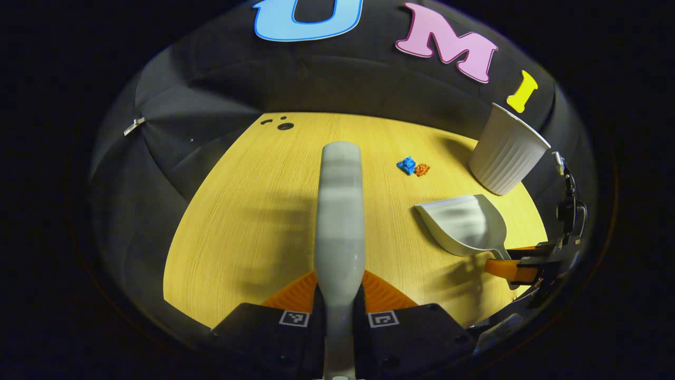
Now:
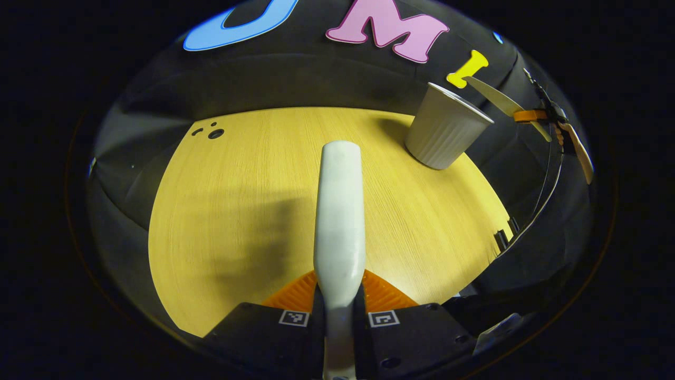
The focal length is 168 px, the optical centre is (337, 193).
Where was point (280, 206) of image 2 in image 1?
hidden
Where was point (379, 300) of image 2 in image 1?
on the gripper
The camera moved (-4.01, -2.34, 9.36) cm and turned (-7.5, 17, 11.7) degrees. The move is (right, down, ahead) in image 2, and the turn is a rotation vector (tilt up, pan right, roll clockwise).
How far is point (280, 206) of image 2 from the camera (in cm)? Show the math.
Same point in image 1: hidden, so can't triangulate
Depth ≈ 28.6 cm
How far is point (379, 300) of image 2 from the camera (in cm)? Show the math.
Same point in image 1: it moves with the camera, so can't triangulate
Depth ≈ 8.6 cm
